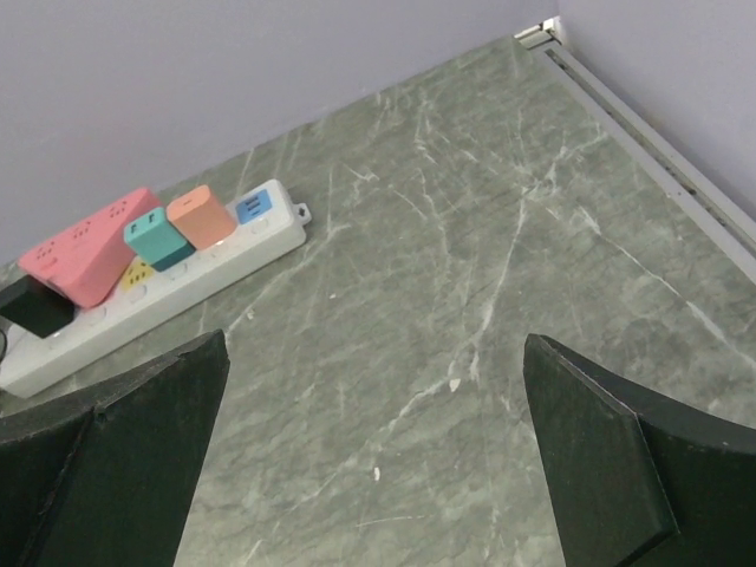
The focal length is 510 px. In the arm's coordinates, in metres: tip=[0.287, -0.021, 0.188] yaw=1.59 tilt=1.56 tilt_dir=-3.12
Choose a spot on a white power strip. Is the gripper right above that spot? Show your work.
White power strip: pixel (46, 359)
Spot straight below the gripper: (495, 514)
Error right in the image ~ -0.374 m
Error up in the image ~ 0.151 m
Image right, in the arm's axes = (cos(yaw), sin(yaw)) = (cos(1.59), sin(1.59)) = (-0.019, 1.000)
Image up, in the arm's axes = (-sin(yaw), cos(yaw)) = (-1.000, -0.019)
Move = error right * image right + error up * image up = -0.374 * (-0.019, 1.000) + 0.151 * (-1.000, -0.019) = (-0.144, -0.377) m
Goal = tip + move = (0.287, -0.021) + (-0.144, -0.377) = (0.143, -0.398) m
Distance to move = sqrt((-0.144)**2 + (-0.377)**2) = 0.404 m
Lined up (within 0.02 m)? 0.404 >= 0.02, so no
